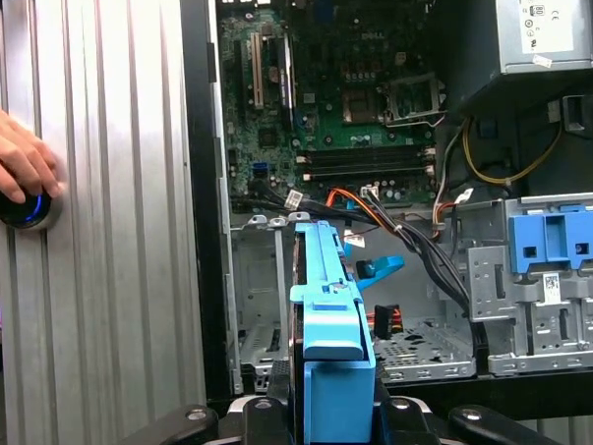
Operator: How far is the spot at pixel 233,129 beyond the spot at pixel 333,212 as seen from the camera? Tell me briefly.
Robot: 6.0 cm more distance.
Operator: Camera distance of the blue-lit button near 26,208? Tell me briefly.
Robot: Maybe 44.4 cm.
Operator: What's the range from the camera to the spot at pixel 240,203? Answer in a sentence.
Robot: I'd estimate 43.1 cm.
